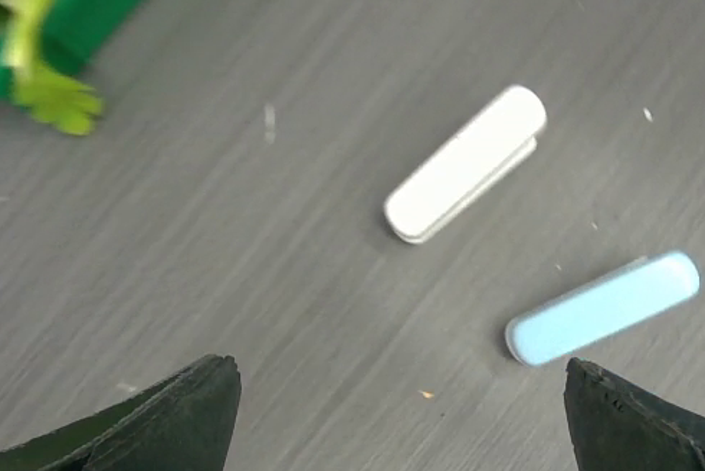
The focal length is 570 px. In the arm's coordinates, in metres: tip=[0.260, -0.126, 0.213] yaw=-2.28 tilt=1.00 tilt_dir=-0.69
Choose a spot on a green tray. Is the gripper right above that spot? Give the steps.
Green tray: at (81, 19)
Where the gripper would land: (413, 372)
Offset right in the picture ≈ -0.195 m
Offset up in the picture ≈ 0.206 m
Picture right, in the arm's axes = (cos(yaw), sin(yaw)) = (cos(-2.28), sin(-2.28)) = (-0.651, -0.759)
Picture up, in the arm's axes = (-sin(yaw), cos(yaw)) = (0.759, -0.651)
Move = offset right × picture right + offset up × picture up = -0.195 × (-0.651, -0.759) + 0.206 × (0.759, -0.651) = (0.283, 0.014) m
Goal = tip + move = (0.260, -0.126) + (0.283, 0.014) = (0.543, -0.112) m
Distance to move = √(0.283² + 0.014²) = 0.283 m
Lined up (within 0.02 m)? 0.283 ≥ 0.02, so no
